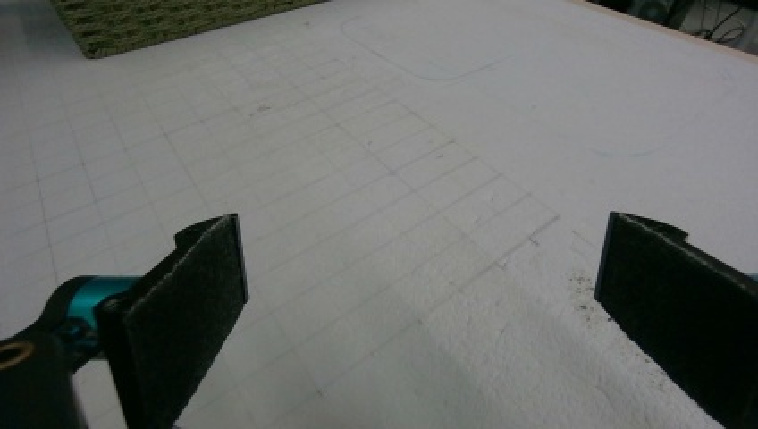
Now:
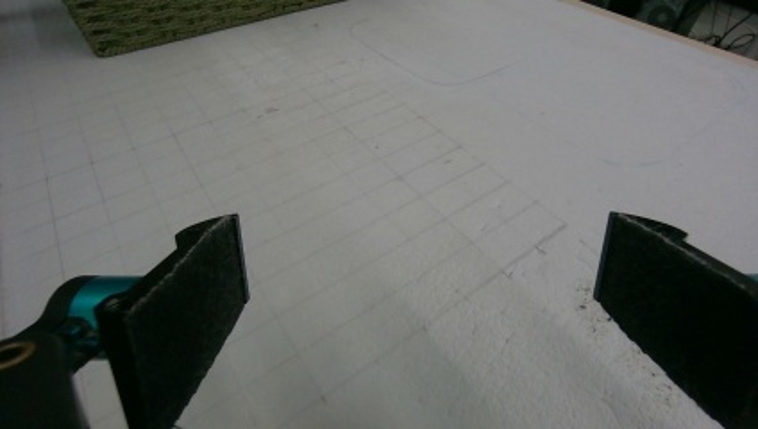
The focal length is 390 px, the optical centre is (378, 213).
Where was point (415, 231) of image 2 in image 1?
[409, 225]
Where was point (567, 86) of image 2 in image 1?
[558, 80]
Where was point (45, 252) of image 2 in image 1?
[37, 254]
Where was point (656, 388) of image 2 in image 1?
[650, 374]
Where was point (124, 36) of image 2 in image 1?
[114, 37]
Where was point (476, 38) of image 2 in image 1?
[467, 34]
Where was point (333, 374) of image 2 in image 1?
[329, 368]
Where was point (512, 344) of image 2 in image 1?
[506, 334]
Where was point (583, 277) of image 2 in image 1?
[576, 267]
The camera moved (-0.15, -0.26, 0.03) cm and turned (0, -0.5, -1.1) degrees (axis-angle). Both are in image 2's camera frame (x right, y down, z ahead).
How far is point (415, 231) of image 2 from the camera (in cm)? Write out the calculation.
Same point in image 1: (409, 225)
Lens distortion: small
Corrected for the turn = (409, 225) rotated by (0, 0.5, 1.1) degrees = (412, 226)
Shift in y = 226 − 231 = -5 px, too small to triangulate
Depth by eye ≈ 19.6 cm
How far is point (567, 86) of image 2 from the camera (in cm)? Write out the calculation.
Same point in image 1: (558, 80)
Lens distortion: small
Corrected for the turn = (558, 80) rotated by (0, 0.5, 1.1) degrees = (565, 83)
Shift in y = 83 − 86 = -3 px, too small to triangulate
Depth by eye ≈ 29.1 cm
